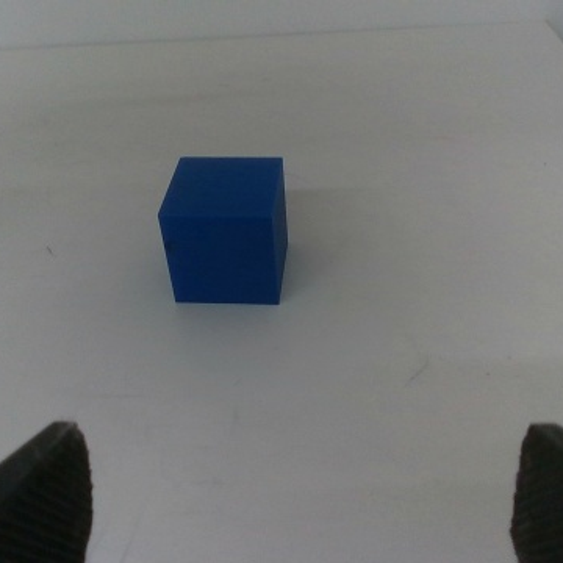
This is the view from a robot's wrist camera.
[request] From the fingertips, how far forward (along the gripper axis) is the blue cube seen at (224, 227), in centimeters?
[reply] 19.9
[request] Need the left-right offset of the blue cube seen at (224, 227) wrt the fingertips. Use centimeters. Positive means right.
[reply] -2.5
